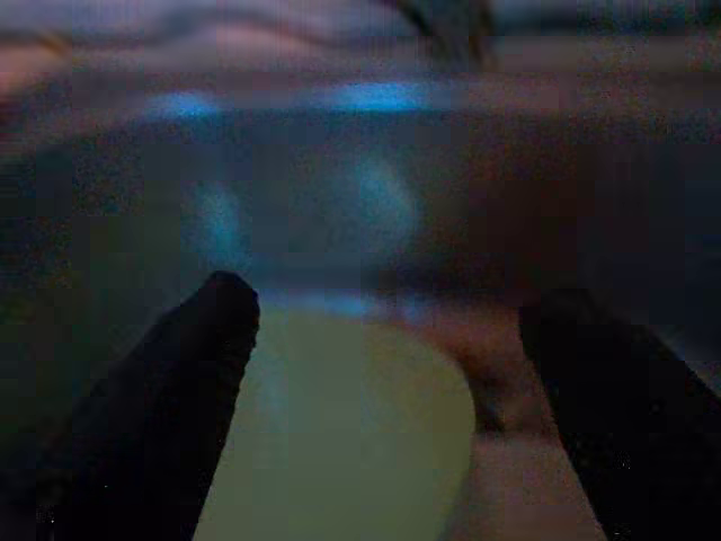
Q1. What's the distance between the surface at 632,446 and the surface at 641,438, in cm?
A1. 0.2 cm.

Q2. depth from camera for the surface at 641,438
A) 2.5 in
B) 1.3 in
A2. A)

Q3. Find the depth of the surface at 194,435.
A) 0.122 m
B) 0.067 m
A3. B)

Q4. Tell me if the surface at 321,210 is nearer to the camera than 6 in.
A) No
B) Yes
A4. A)

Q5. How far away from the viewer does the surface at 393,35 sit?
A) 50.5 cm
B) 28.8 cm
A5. B)

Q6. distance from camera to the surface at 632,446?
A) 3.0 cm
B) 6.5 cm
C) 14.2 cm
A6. B)

